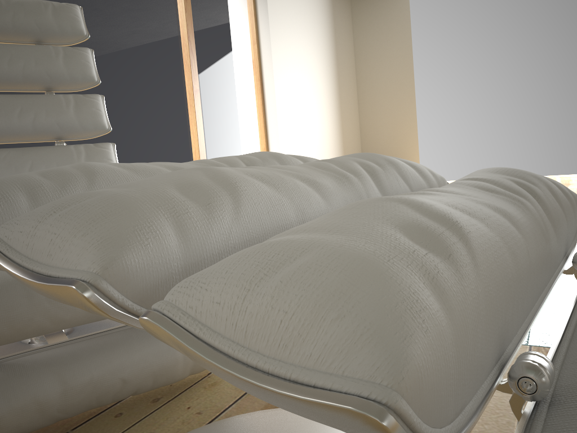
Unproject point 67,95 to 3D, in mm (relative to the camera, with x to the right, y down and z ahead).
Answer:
(-636, -307, 1440)

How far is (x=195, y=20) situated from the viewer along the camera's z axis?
385 cm

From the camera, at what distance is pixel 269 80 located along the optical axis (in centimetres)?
459

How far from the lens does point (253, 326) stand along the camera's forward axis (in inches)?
7.7

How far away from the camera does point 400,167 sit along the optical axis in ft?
1.93

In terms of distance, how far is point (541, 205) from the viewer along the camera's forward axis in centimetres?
44

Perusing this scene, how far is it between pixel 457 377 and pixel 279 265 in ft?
0.28

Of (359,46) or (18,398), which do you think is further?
(359,46)

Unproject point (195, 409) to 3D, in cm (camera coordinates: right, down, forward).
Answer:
(-16, 37, 88)

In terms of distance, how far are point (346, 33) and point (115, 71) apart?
3731 mm

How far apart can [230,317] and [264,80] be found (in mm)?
4568

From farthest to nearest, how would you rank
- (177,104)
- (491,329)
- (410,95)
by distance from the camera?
(410,95) → (177,104) → (491,329)

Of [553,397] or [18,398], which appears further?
[18,398]

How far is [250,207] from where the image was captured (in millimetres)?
355

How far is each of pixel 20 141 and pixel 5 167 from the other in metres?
0.14

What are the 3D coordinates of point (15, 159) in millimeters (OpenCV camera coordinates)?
(-708, -108, 1296)

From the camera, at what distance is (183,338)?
21 cm

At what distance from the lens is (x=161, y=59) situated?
11.5 ft

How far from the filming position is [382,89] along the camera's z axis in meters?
6.23

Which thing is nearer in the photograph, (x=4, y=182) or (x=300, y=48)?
(x=4, y=182)

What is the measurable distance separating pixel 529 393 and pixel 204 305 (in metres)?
0.17

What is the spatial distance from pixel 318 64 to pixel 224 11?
150cm

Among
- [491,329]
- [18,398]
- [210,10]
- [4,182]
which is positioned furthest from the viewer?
[210,10]
